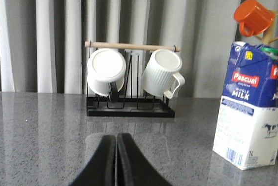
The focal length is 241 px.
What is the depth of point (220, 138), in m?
0.43
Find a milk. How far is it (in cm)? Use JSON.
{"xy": [248, 110], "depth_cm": 38.2}
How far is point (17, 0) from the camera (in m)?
0.69
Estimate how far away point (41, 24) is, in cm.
69.9
